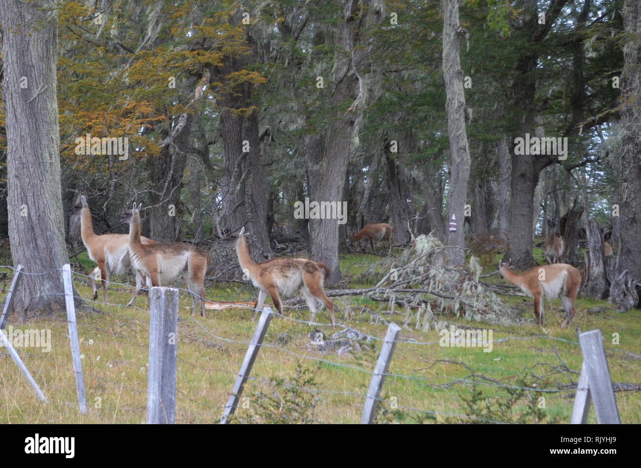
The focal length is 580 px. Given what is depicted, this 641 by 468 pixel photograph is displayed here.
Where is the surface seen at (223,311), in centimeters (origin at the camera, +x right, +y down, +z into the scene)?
(-214, 171, 1288)

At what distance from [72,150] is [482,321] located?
36.6 feet

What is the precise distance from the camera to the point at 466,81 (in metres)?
18.5

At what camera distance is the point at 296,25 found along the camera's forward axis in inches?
814

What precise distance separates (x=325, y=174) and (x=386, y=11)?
526cm

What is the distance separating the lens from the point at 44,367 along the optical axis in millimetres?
7477

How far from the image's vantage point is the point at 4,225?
25719 mm

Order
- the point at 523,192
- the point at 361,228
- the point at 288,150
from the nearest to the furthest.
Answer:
the point at 523,192, the point at 288,150, the point at 361,228

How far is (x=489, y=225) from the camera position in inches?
1619

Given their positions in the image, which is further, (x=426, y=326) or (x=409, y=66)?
(x=409, y=66)

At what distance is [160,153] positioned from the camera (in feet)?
57.6

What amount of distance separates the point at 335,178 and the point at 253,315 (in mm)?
5524

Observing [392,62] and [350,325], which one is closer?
[350,325]

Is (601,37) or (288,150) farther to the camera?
(288,150)

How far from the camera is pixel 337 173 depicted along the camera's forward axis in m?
16.5

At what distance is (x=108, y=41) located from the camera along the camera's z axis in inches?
702

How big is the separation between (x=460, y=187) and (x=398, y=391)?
31.4 ft

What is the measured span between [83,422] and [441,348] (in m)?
6.76

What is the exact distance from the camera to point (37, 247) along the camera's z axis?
33.1 ft

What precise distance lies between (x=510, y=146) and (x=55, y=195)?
17498 millimetres

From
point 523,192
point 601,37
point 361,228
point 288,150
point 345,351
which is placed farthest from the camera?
point 361,228

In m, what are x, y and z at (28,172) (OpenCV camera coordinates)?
(-5.06, -1.07, 10.14)

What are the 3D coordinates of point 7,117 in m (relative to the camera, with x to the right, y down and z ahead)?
(-5.45, -2.04, 10.18)
